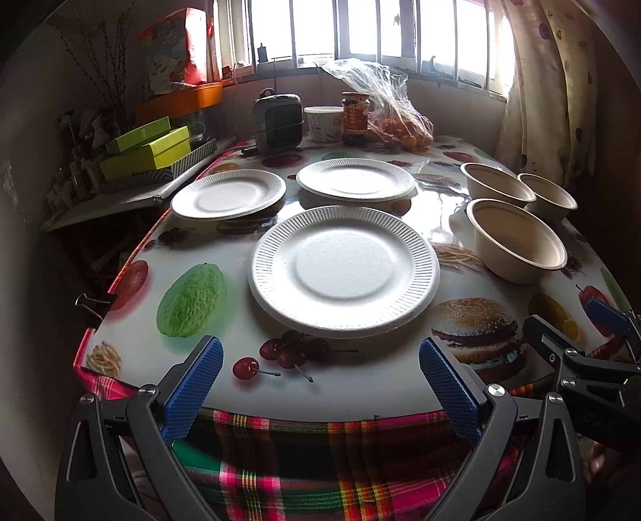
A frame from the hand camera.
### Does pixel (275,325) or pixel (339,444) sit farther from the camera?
pixel (275,325)

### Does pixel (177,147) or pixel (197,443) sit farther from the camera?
pixel (177,147)

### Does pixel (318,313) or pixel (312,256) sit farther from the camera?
pixel (312,256)

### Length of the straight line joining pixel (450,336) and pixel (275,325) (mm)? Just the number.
137

